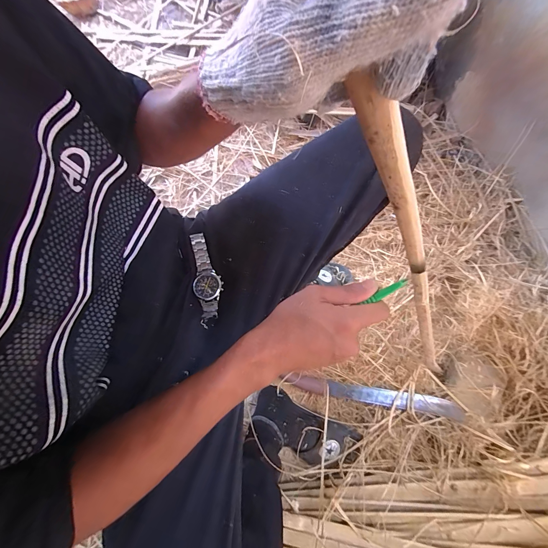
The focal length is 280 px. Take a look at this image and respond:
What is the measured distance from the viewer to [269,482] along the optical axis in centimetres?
47.2

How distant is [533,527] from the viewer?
1.623 feet

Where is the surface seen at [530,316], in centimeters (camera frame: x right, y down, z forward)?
(58.7, 9.7, 65.2)

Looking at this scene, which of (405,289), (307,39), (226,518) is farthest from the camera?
(405,289)

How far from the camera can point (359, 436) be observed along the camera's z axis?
61.7 cm

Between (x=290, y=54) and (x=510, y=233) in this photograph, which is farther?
(x=510, y=233)

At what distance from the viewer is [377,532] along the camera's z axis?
503 mm

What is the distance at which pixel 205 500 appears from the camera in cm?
32.4

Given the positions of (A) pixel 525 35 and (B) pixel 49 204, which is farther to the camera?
(A) pixel 525 35

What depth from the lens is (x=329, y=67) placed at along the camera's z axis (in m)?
0.114

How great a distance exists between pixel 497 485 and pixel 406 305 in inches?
14.85

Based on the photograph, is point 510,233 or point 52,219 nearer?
point 52,219

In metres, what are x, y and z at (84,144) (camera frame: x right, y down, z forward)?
(-0.177, -0.121, 0.266)

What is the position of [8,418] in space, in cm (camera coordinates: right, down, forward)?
(-19.0, 10.3, 20.3)

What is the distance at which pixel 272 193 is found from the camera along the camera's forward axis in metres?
0.374

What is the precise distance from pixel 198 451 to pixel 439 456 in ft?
1.647

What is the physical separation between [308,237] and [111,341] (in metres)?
0.253

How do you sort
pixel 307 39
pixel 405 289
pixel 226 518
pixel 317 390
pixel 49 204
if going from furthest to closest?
pixel 405 289 > pixel 317 390 > pixel 226 518 > pixel 49 204 > pixel 307 39

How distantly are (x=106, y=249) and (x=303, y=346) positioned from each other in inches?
9.05

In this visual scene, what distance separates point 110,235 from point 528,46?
974 millimetres

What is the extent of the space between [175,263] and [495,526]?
70.9 cm

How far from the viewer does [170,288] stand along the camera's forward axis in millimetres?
370

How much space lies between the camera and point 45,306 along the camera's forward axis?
227 mm
